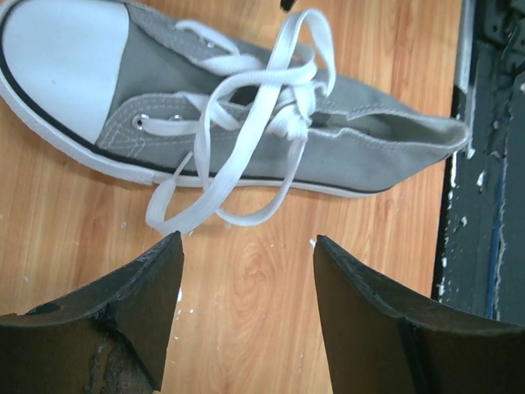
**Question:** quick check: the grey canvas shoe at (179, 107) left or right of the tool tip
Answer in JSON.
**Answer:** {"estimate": "left"}

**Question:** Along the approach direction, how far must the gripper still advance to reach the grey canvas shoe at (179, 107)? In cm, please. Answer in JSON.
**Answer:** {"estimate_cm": 6.0}

